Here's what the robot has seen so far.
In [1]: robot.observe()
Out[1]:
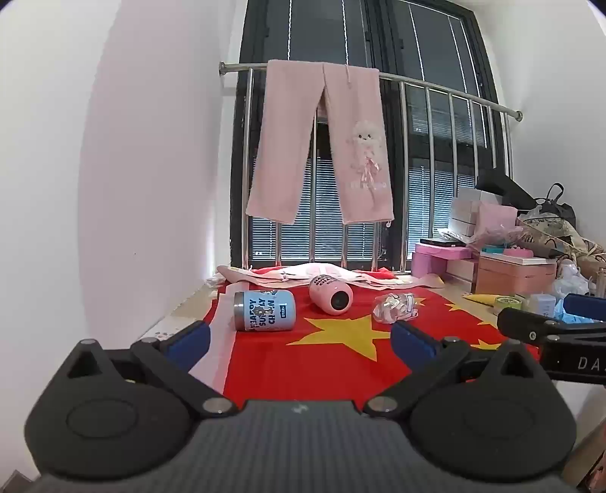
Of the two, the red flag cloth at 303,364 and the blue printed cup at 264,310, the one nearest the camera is the red flag cloth.
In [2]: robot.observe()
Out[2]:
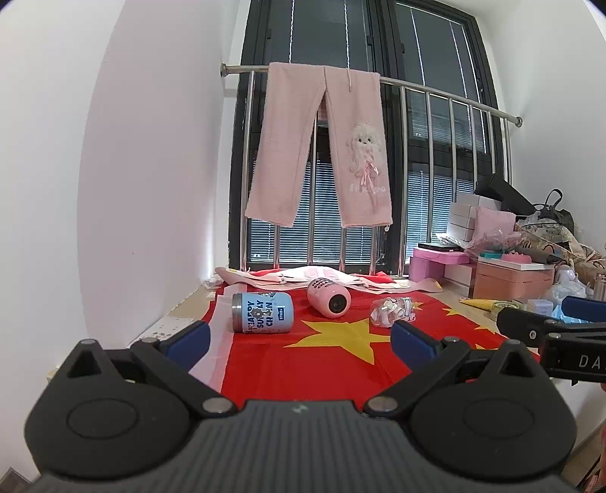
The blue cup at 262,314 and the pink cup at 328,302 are 6.6in apart.
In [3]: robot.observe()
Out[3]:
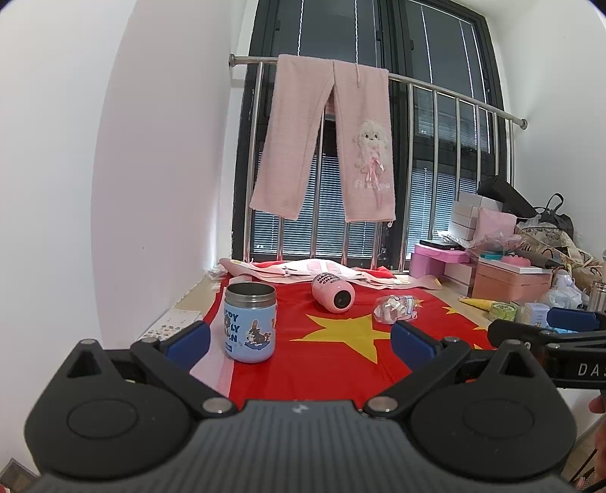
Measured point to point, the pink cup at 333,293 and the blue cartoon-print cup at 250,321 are 11.2in apart.
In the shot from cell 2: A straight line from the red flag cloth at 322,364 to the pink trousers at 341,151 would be 31.2in long.
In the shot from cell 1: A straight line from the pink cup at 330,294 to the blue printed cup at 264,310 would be 6.7in long.
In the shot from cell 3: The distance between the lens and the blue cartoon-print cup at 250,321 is 15.0in.
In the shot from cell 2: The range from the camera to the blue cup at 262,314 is 19.6in.
